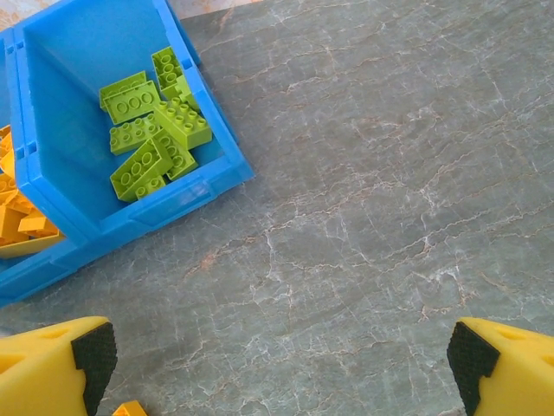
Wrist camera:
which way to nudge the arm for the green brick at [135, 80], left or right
left
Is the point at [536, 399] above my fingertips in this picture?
nope
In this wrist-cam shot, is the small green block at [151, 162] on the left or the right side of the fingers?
left
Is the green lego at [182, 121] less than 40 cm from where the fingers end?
yep
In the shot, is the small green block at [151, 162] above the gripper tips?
yep
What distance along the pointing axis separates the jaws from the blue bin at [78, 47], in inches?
approximately 13.4 in
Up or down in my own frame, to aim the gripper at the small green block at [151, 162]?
down
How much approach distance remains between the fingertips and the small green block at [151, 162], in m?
approximately 0.252 m
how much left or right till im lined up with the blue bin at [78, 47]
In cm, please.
left: 22.4 cm
